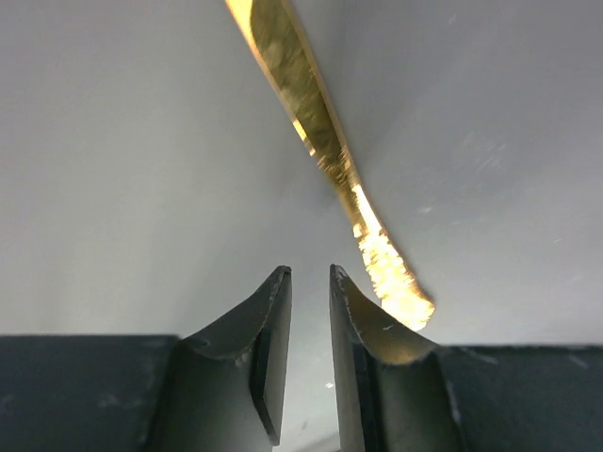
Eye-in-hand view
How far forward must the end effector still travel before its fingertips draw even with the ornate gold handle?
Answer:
About 6.1cm
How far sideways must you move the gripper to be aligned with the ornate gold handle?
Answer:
1.5cm left
